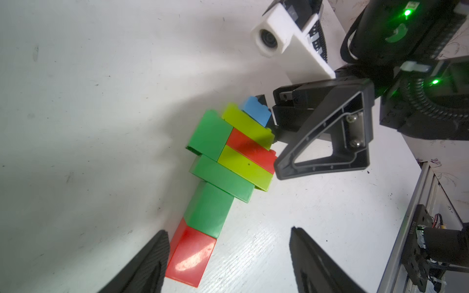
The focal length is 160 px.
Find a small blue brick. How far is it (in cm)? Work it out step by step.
Location: (255, 111)
Opposite edges: (245, 101), (269, 119)
Size in the image = √((269 - 245)² + (119 - 101)²) = 30 px
Physical size ≈ 3.4 cm
Distance = focal length × physical size / size in the image = 160 × 3.4 / 30 = 18.1 cm
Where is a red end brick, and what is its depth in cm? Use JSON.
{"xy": [189, 253], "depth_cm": 14.6}
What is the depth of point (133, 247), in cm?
15.1
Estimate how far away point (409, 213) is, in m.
0.412
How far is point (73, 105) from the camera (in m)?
0.159
